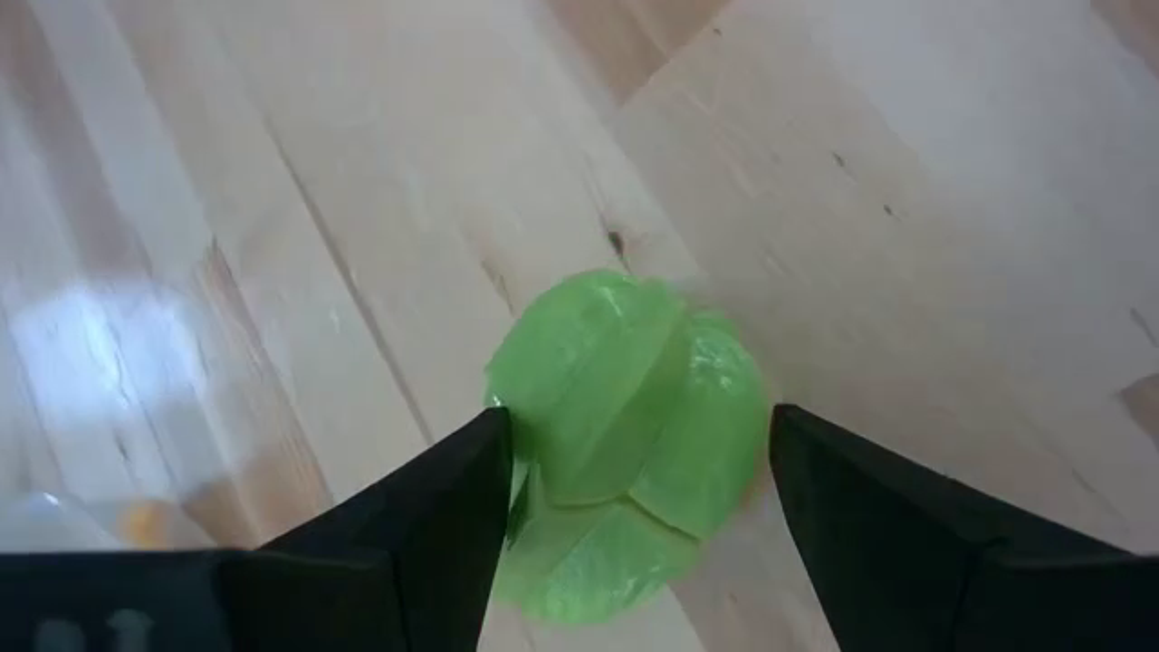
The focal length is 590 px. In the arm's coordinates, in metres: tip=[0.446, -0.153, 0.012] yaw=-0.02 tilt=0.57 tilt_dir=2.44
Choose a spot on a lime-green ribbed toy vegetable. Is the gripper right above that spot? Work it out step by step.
Lime-green ribbed toy vegetable: at (622, 370)
Where the gripper would land: (639, 434)
Gap right in the image ≈ -0.002 m
Gap up in the image ≈ 0.012 m
Image right, in the arm's axes = (cos(yaw), sin(yaw)) = (cos(-0.02), sin(-0.02)) = (1.000, -0.020)
Image up, in the arm's axes = (-sin(yaw), cos(yaw)) = (0.020, 1.000)
Move = gap right · image right + gap up · image up = -0.002 · (1.000, -0.020) + 0.012 · (0.020, 1.000) = (-0.002, 0.012) m
Target = tip + move = (0.446, -0.153) + (-0.002, 0.012) = (0.444, -0.141) m
Distance to move = √((-0.002)² + 0.012²) = 0.012 m
Lined up (within 0.02 m)? 0.012 < 0.02, so yes
